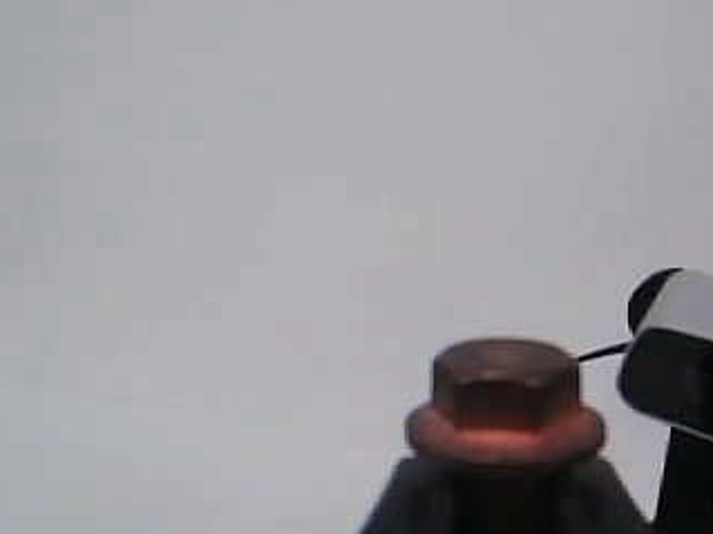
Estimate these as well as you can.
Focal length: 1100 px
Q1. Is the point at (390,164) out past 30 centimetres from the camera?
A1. yes

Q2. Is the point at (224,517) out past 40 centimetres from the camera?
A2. yes

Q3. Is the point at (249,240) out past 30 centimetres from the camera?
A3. yes

